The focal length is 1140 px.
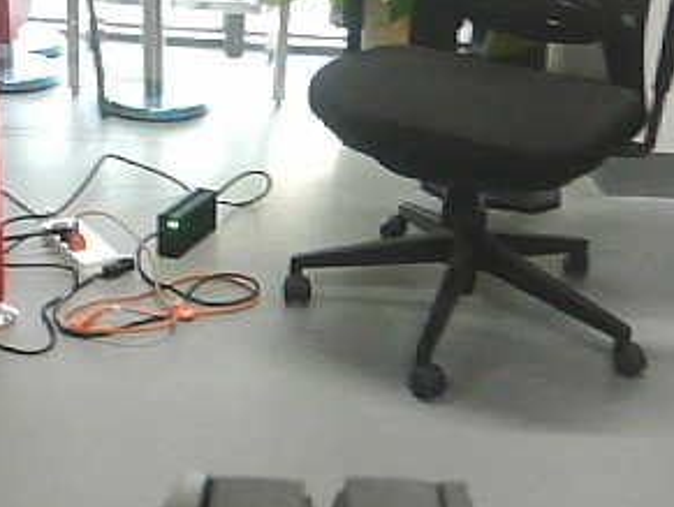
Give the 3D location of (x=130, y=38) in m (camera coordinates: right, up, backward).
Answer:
(-0.610, 0.638, -3.437)

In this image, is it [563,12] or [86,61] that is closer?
[563,12]

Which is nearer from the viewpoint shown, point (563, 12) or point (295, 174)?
point (563, 12)

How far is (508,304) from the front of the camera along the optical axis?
2.174 metres

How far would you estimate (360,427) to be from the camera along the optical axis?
174.6 cm

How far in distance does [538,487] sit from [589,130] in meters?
0.529

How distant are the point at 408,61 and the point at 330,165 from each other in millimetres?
776

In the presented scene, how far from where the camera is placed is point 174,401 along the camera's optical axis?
176.3 centimetres

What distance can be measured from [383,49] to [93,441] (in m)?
0.866

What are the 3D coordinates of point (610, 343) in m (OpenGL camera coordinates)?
(0.486, -0.161, -2.064)

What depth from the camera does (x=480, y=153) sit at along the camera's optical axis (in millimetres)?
1673

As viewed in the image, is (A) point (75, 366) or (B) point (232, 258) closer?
(A) point (75, 366)

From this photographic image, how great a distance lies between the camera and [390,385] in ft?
6.112

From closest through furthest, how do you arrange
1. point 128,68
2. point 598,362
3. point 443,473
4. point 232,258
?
point 443,473 < point 598,362 < point 232,258 < point 128,68

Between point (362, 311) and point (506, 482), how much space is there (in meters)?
0.527

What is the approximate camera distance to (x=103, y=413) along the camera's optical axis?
1.719 meters

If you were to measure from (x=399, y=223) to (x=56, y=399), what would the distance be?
34.24 inches

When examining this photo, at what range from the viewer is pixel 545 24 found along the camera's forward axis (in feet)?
6.696

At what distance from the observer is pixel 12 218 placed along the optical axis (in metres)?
2.297

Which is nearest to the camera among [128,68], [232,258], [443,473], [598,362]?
[443,473]

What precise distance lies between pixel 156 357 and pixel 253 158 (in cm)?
96.3

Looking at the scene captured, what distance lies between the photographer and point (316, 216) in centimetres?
246.4

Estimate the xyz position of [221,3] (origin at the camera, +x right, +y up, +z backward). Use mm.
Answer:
(-337, 727, -3389)
